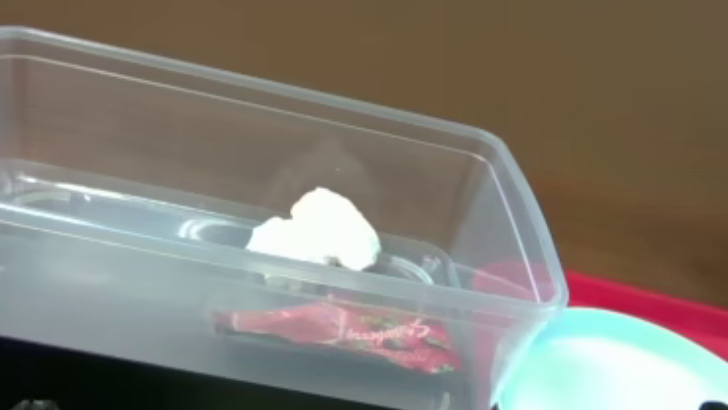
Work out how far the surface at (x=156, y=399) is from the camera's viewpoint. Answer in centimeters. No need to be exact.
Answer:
27 cm
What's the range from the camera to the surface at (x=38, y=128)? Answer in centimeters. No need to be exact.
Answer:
41 cm
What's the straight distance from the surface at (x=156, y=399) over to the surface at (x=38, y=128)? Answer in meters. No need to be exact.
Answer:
0.22 m
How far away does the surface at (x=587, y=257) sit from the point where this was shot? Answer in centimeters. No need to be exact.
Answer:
51 cm
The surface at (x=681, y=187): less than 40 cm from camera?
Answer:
no
